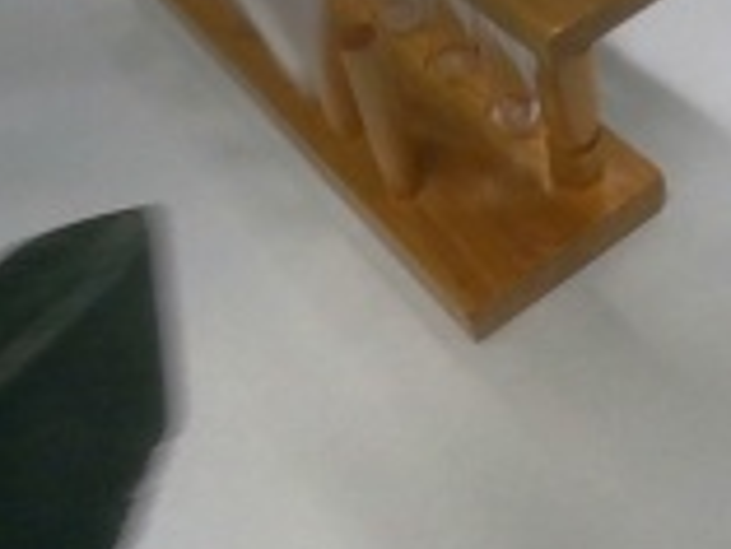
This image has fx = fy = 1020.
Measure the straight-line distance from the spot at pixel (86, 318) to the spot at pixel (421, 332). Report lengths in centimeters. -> 19.5 centimeters.
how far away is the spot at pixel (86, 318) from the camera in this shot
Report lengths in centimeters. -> 7.8 centimeters.
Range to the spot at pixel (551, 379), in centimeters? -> 25.3 centimeters.
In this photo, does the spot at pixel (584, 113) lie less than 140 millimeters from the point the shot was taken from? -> No.
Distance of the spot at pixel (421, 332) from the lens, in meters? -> 0.269 meters.
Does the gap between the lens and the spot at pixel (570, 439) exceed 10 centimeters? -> Yes.
